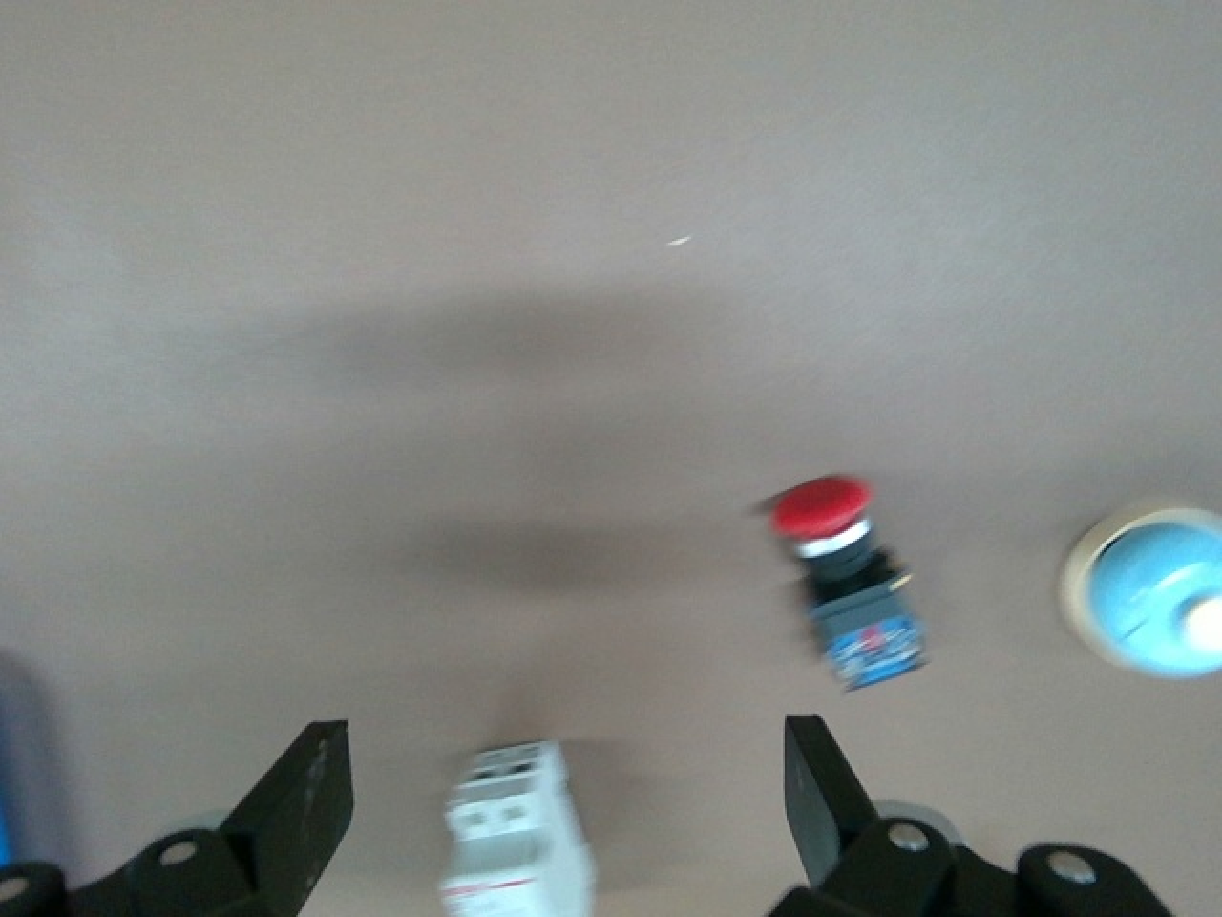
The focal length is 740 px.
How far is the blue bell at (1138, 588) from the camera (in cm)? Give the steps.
True span ≈ 6.5 cm
Opposite edges: (1138, 505), (1138, 671)
Span in the image = 671 − 505 = 166 px
Depth = focal length × true span / span in the image = 740 × 6.5 / 166 = 29.0 cm
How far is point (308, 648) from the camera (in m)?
0.342
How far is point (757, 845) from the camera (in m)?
0.341
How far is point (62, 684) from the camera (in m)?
0.359
